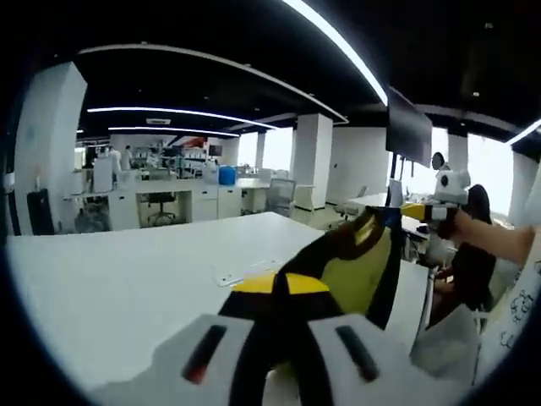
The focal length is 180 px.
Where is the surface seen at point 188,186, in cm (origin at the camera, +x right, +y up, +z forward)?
(-132.4, 18.8, 237.6)

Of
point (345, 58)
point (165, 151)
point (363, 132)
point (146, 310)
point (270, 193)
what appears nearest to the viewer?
point (146, 310)

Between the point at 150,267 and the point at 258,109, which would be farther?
the point at 258,109

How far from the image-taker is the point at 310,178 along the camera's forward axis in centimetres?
451.1

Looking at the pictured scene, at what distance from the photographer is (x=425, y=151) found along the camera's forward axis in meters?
0.850

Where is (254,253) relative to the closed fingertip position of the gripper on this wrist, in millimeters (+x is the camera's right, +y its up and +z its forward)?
(-102, -189, 639)

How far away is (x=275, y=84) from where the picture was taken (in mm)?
3062

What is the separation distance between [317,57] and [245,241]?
108.40 inches

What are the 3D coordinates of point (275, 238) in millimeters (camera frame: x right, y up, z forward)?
(-18, -210, 954)

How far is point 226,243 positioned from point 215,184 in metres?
2.021

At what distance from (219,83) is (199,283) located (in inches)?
144.82

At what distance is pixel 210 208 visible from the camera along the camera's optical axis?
2394 mm

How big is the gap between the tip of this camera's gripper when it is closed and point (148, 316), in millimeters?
464

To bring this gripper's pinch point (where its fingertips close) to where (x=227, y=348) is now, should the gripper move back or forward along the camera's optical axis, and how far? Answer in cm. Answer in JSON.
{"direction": "back", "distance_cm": 7.8}

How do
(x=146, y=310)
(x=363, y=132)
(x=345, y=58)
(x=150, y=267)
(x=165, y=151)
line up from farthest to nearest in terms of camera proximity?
(x=165, y=151) > (x=363, y=132) > (x=345, y=58) > (x=150, y=267) > (x=146, y=310)

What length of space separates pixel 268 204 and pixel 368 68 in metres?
2.719

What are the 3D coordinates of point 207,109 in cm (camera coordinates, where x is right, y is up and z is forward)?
(-202.4, 256.2, 434.8)

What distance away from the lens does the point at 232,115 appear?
4.891 meters

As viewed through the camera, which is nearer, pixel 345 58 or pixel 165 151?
pixel 345 58

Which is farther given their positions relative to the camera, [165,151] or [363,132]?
[165,151]

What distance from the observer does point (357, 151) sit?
4.650 meters

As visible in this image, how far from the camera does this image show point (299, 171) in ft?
15.575

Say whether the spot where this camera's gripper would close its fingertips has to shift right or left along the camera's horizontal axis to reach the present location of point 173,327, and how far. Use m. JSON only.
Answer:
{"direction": "left", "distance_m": 0.258}

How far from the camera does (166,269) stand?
1.731 feet

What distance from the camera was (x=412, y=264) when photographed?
66.7 centimetres

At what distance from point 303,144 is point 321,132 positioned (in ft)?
1.974

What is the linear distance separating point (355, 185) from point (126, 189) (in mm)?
5136
